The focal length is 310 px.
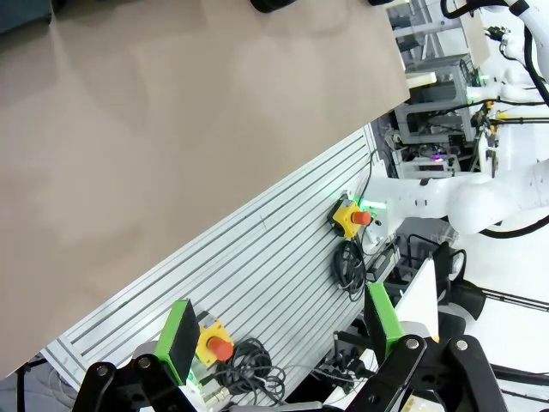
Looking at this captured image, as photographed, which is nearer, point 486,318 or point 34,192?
point 34,192

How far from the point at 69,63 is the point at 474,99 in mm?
2617

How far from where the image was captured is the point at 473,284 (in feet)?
8.132

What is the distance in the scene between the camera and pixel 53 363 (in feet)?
1.302

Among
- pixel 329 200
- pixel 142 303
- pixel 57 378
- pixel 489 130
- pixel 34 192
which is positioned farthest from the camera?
pixel 489 130

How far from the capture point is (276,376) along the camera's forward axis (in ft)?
2.493

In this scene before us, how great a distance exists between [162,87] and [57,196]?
197mm

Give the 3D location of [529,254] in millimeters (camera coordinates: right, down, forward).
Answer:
(2511, 421, 2349)

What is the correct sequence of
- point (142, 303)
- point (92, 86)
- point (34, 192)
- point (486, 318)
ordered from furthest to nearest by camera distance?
point (486, 318)
point (142, 303)
point (92, 86)
point (34, 192)

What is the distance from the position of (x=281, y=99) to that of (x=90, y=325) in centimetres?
52.4

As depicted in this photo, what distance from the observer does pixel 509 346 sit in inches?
80.38

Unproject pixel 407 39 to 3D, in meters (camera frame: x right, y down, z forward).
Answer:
(1.165, -1.539, 2.316)

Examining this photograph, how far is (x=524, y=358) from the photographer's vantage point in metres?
1.895

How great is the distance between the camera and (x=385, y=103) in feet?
2.534

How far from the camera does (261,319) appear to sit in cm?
71.9

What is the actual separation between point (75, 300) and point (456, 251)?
2.925 meters

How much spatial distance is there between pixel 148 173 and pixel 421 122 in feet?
9.173

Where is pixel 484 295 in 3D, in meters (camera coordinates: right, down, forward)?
(1.862, 0.752, 2.301)

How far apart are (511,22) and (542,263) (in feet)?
7.798

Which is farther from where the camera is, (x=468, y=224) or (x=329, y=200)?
(x=329, y=200)

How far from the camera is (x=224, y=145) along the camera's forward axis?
454mm

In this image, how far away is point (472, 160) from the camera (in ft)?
7.538
